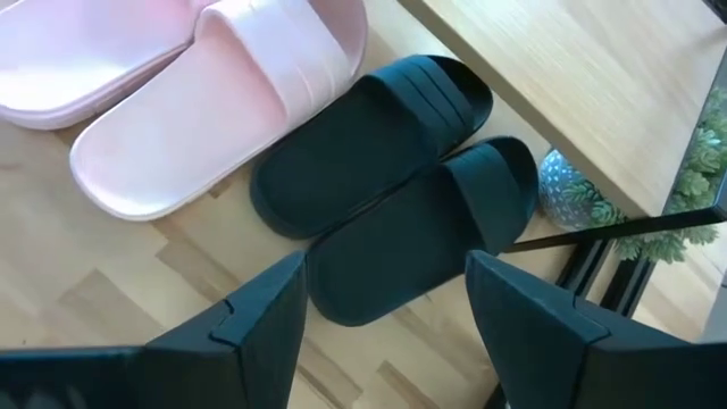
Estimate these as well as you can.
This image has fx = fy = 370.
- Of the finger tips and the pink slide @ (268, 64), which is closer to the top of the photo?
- the pink slide @ (268, 64)
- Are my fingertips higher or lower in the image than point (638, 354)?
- higher
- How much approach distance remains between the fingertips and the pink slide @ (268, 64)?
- 16.3 cm
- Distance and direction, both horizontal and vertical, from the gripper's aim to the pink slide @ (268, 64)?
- 7.2 cm to the left; 5.7 cm up
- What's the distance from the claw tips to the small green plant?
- 27.9 cm
